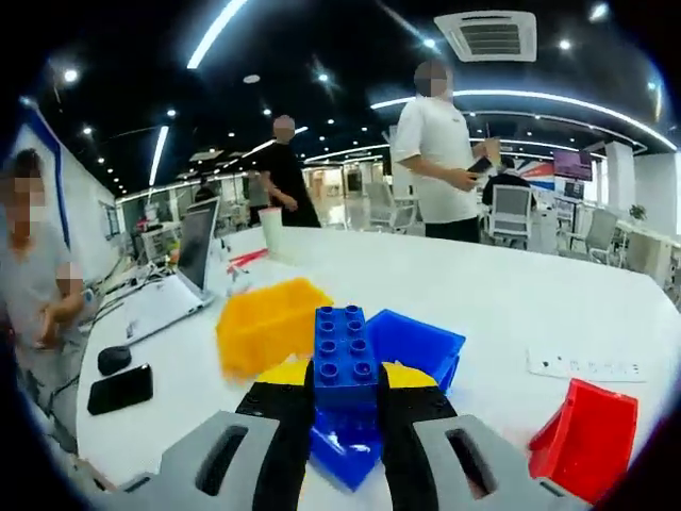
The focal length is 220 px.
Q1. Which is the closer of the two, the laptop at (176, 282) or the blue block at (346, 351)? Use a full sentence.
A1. Of the laptop at (176, 282) and the blue block at (346, 351), the lower depth value goes to the blue block.

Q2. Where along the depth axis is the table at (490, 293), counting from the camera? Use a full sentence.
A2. The distance between the lens and the table at (490, 293) is 41 cm.

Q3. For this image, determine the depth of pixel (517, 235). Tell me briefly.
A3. Pixel (517, 235) sits 182 cm from the camera.

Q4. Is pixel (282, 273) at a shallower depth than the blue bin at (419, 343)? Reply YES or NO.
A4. NO.

